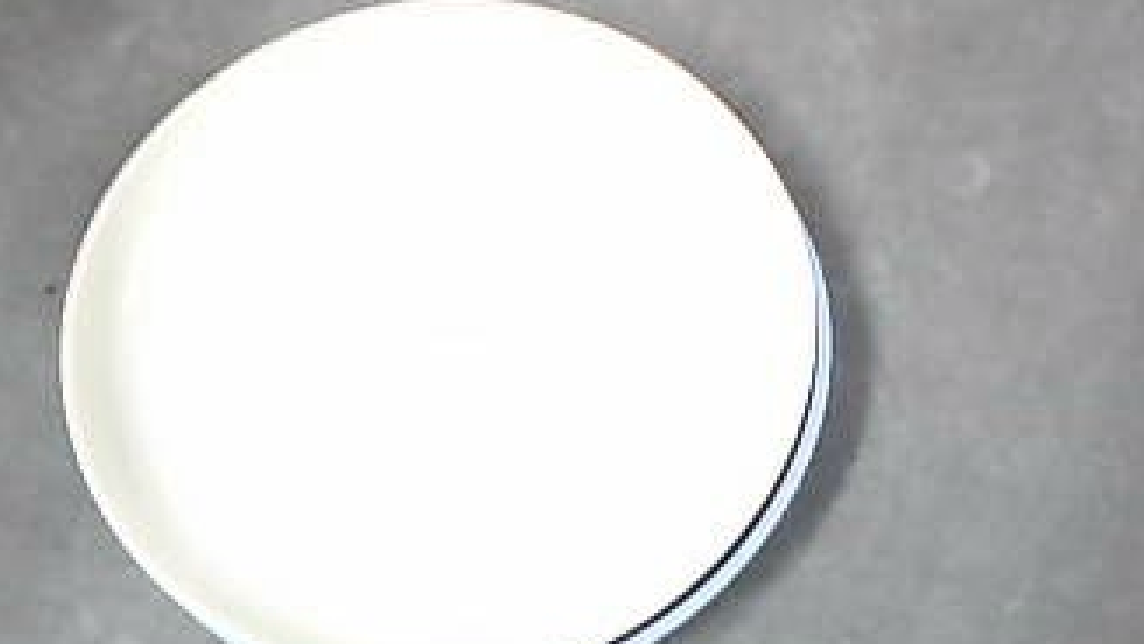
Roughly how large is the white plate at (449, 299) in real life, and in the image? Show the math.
Real size ≈ 20.4 cm
Edge pixels: (188, 607), (705, 90)
Size in pixels = √((705 − 188)² + (607 − 90)²) = 731 px
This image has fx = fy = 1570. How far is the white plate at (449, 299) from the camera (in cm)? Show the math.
Depth = focal length × real size ÷ size in pixels = 1570 × 20.4 ÷ 731 = 43.8 cm
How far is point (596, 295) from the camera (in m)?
0.449
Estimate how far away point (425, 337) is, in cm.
45.4
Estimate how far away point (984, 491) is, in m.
0.408
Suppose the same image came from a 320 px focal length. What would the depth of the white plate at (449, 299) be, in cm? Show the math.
Depth = focal length × real size ÷ size in pixels = 320 × 20.4 ÷ 731 = 8.9 cm
